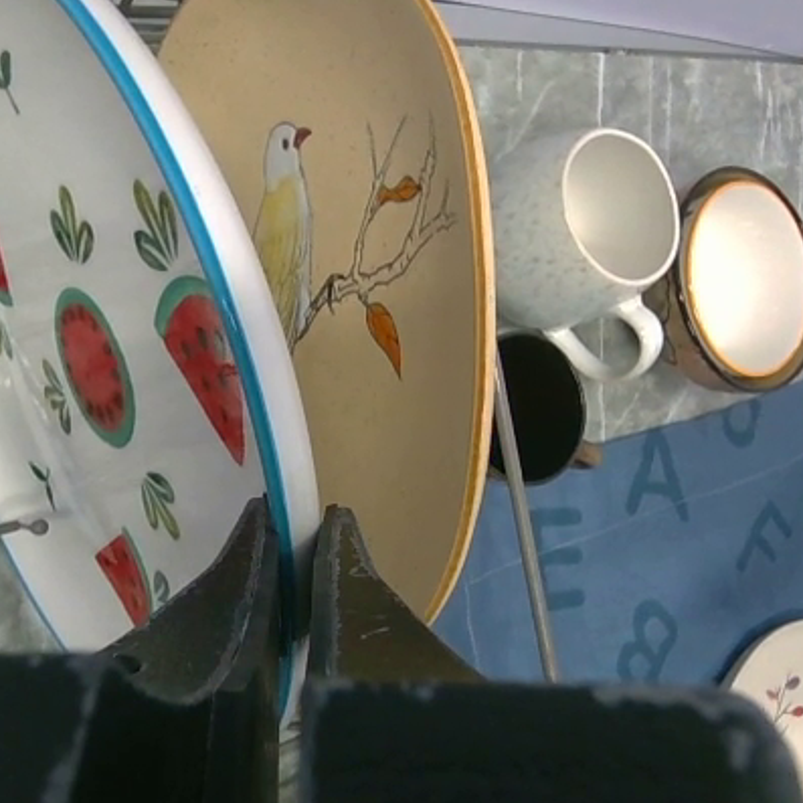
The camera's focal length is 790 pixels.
Along the tool axis, the white plate at (41, 140) sits beyond the tool tip by 0.090 meters.
The camera's distance to the dark mug at (543, 389) comes out to 0.361 meters.
The side-to-side move that centers the gripper on the dark mug at (543, 389) is 0.096 meters right.
The distance from the fingertips to the tan plate at (310, 59) is 0.126 meters.
Laterally, the white plate at (41, 140) lies away from the gripper tips by 0.067 meters left.
